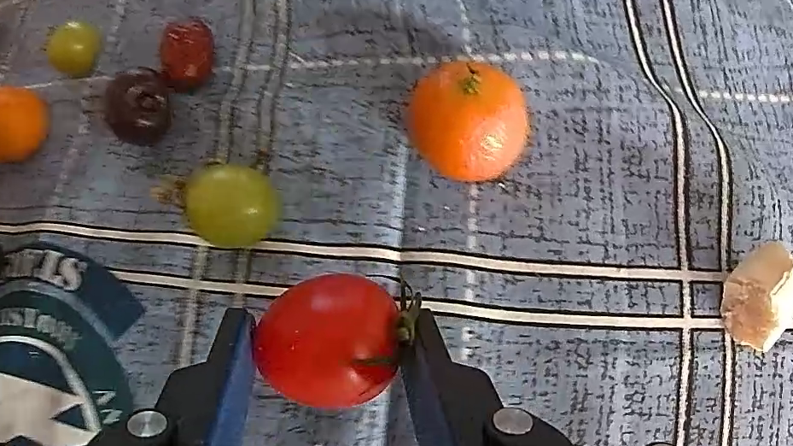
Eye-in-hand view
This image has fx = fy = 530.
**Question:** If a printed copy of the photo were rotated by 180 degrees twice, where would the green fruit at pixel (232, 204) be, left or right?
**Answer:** left

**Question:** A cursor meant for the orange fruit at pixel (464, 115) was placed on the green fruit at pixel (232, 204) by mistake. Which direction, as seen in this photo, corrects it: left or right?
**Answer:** right

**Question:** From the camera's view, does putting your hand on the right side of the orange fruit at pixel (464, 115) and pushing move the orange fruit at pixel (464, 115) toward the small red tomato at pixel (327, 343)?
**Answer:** yes

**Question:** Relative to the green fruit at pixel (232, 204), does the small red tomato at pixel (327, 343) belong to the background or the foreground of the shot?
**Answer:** the foreground

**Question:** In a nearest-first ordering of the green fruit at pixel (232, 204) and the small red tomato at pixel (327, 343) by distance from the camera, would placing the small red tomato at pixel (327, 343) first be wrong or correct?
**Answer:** correct

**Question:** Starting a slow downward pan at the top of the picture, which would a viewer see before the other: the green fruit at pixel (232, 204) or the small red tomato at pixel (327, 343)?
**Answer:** the green fruit

